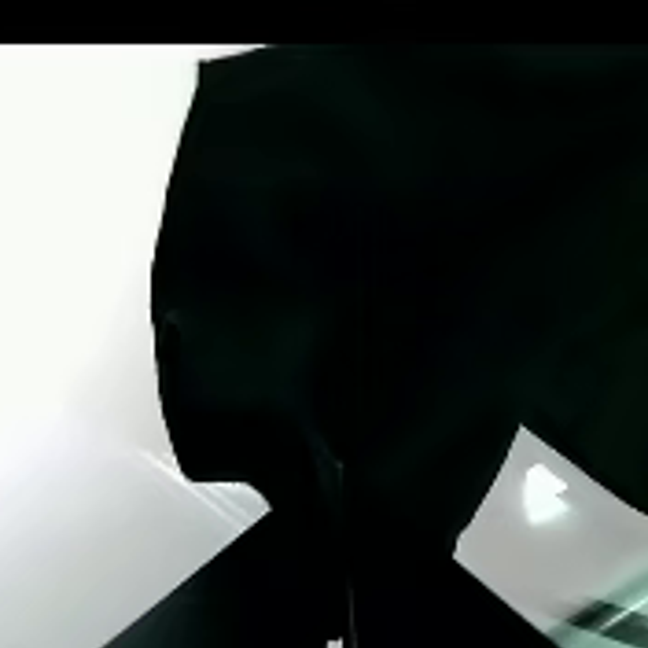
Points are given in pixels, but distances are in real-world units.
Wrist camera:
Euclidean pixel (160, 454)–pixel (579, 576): 19.4 centimeters.
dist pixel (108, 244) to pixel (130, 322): 1.8 centimeters.
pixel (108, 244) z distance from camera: 18.8 centimeters.
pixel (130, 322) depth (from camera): 19.6 centimeters.
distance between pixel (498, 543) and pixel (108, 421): 15.3 centimeters.
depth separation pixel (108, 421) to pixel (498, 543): 9.6 centimeters.
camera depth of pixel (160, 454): 21.0 centimeters.
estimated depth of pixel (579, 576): 33.2 centimeters.
